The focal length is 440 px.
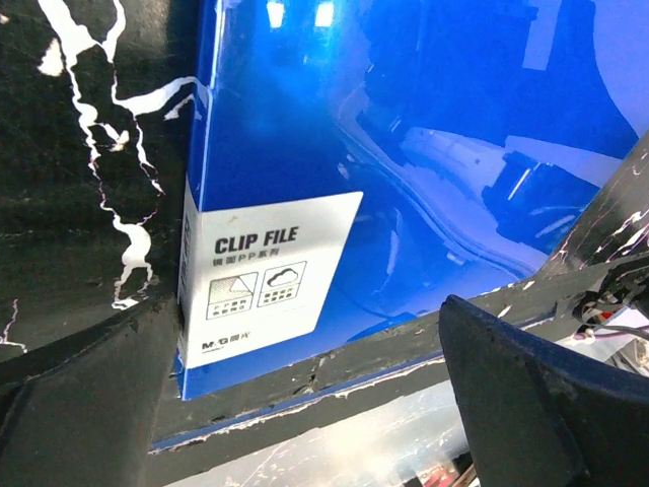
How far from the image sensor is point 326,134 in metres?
0.119

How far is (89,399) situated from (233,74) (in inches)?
2.95

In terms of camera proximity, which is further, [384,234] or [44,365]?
[384,234]

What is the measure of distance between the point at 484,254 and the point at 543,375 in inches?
5.95

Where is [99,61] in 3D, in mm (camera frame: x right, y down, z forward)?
(-50, -40, 96)

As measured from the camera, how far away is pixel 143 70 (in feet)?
0.332

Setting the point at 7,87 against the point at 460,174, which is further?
the point at 460,174

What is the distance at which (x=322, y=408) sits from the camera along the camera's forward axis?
300mm

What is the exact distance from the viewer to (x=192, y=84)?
0.109 metres

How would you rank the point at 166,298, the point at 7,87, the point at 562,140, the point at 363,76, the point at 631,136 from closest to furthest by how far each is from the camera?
the point at 7,87
the point at 363,76
the point at 166,298
the point at 562,140
the point at 631,136

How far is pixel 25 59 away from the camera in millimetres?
89

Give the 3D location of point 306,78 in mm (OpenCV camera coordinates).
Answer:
(-4, -39, 105)

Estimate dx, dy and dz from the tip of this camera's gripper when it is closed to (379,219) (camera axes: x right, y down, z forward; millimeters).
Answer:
(25, -28, 9)

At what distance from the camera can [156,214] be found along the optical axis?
0.427 feet

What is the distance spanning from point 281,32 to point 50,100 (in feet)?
0.177

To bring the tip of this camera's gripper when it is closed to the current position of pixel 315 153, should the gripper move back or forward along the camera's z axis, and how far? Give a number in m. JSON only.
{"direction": "back", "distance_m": 0.029}

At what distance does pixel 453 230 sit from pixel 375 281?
0.139 feet

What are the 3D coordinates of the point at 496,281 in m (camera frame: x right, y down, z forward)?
(0.102, 0.023, 0.262)

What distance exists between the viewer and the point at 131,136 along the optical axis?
0.362 feet

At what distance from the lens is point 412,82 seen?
4.90 inches

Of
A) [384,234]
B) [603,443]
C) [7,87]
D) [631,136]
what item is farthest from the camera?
[631,136]

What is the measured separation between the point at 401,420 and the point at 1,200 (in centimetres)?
39.0

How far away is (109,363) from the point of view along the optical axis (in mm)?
98

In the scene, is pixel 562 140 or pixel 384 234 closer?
pixel 384 234

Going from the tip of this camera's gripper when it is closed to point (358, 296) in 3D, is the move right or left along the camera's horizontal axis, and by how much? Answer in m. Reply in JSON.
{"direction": "right", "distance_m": 0.020}

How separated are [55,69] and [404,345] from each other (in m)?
0.251

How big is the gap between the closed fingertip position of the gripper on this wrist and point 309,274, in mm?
10
